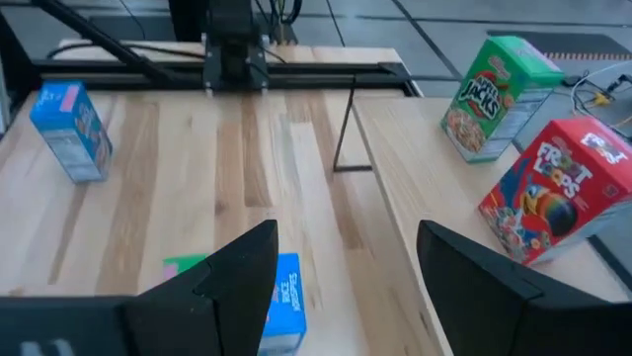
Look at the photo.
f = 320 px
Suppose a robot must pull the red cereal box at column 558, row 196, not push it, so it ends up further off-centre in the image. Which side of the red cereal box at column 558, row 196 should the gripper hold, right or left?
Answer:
right
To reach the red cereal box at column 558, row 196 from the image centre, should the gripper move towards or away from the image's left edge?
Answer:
away from
